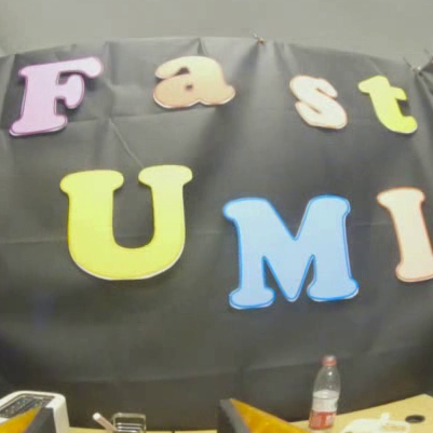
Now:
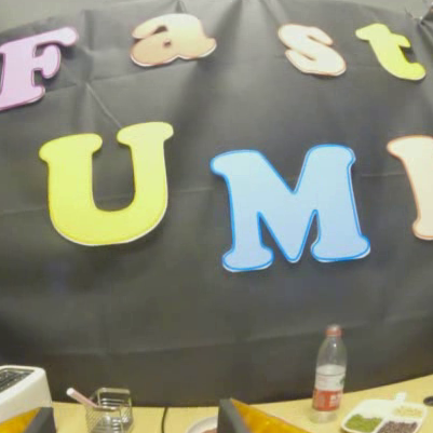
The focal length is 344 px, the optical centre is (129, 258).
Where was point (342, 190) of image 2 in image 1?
[337, 238]
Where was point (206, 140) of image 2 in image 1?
[220, 185]
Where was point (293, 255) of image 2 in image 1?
[291, 295]
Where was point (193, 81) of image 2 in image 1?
[211, 127]
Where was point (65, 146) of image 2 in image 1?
[87, 180]
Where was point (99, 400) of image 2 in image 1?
[116, 424]
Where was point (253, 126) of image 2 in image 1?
[262, 174]
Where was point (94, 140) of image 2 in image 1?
[116, 178]
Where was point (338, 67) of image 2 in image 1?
[340, 120]
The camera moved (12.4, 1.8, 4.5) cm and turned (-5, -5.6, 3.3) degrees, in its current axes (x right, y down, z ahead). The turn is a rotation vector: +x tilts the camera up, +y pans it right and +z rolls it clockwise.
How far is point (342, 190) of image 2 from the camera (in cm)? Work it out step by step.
In image 1: (337, 238)
Lens distortion: too large to triangulate
Estimated depth ≈ 72.4 cm
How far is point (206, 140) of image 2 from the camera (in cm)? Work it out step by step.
In image 1: (220, 185)
Lens distortion: too large to triangulate
Estimated depth ≈ 79.1 cm
